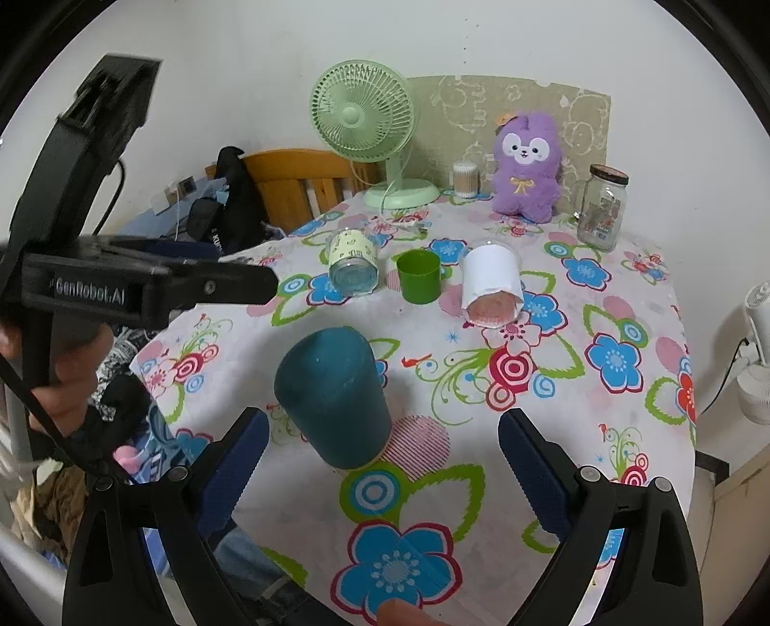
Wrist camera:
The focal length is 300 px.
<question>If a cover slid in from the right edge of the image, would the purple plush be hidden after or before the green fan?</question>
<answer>before</answer>
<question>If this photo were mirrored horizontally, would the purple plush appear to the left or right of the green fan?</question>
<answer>left</answer>
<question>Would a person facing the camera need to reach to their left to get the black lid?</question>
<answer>yes</answer>
